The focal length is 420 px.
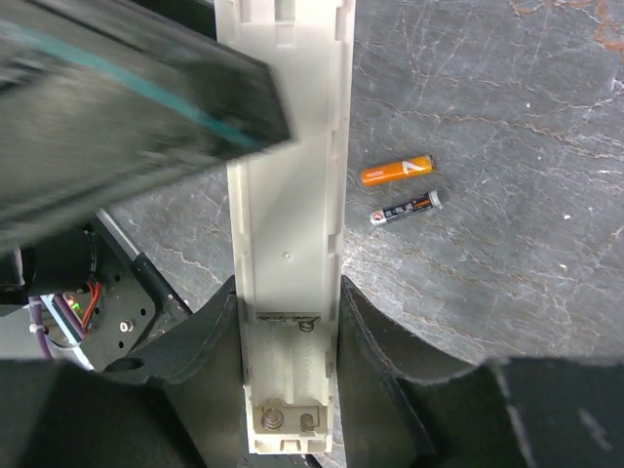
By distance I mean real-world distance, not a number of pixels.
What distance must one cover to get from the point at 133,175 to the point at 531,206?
0.725 ft

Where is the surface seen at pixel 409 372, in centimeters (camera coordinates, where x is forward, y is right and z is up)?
(6.7, 1.6, -2.2)

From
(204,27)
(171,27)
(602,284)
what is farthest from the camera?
(602,284)

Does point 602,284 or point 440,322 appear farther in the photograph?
point 440,322

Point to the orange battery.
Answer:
(397, 171)

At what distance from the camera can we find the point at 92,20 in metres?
0.06

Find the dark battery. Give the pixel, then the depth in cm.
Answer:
(406, 208), 25.1 cm

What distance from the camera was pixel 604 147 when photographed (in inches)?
8.60

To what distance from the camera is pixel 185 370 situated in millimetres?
70

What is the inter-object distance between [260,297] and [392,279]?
162 millimetres

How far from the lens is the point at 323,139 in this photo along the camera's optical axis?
0.315ft

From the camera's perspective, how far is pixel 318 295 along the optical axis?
115mm

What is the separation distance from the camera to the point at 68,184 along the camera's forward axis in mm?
68

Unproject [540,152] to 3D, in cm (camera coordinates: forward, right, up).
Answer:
(23.0, 12.2, 4.4)

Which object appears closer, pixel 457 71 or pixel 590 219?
pixel 590 219

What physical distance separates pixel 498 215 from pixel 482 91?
0.07m

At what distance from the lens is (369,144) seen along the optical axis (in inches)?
10.61

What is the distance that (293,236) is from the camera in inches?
4.20

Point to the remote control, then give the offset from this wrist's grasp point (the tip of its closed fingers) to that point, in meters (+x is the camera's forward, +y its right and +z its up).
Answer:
[288, 195], offset (-0.048, 0.002, 0.027)
